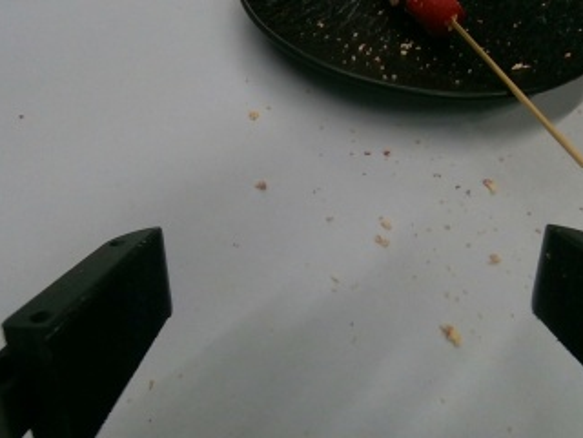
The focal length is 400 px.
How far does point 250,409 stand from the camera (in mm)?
119

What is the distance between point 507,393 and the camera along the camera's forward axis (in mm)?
120

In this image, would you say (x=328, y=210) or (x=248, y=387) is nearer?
(x=248, y=387)

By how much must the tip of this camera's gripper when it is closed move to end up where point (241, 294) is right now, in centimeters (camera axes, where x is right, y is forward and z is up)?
(-3.2, 2.6, -1.9)

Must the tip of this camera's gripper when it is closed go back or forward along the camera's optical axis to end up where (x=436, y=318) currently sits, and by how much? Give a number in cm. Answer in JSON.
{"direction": "forward", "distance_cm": 2.1}

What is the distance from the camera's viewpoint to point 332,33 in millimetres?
204

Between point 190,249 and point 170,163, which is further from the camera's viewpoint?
point 170,163

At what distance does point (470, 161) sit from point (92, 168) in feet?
0.540

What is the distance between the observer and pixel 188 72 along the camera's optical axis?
0.207m

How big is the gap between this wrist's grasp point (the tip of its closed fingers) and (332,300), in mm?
32

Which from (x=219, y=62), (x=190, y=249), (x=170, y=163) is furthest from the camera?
(x=219, y=62)

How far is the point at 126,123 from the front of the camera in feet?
0.610

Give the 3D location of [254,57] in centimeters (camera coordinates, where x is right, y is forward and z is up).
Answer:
(-2.0, 21.4, 8.7)

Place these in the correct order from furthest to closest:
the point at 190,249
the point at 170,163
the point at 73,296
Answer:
1. the point at 170,163
2. the point at 190,249
3. the point at 73,296

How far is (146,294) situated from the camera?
8.3cm

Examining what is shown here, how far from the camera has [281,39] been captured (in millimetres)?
185

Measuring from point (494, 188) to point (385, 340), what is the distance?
8.5 centimetres

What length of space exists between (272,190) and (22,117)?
0.123m

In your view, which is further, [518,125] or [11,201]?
[518,125]

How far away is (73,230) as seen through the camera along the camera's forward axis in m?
0.153

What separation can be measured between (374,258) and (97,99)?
0.152 metres

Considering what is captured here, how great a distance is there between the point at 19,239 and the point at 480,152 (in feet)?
0.634

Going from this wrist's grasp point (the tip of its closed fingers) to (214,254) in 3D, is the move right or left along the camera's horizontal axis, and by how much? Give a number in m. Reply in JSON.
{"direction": "left", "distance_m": 0.043}

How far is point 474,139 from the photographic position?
7.12 inches

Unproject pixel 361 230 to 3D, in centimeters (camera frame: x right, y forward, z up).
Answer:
(2.8, 15.3, -0.5)

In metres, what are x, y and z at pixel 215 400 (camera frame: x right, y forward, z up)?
(-0.023, 0.120, -0.055)

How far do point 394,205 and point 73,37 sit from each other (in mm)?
198
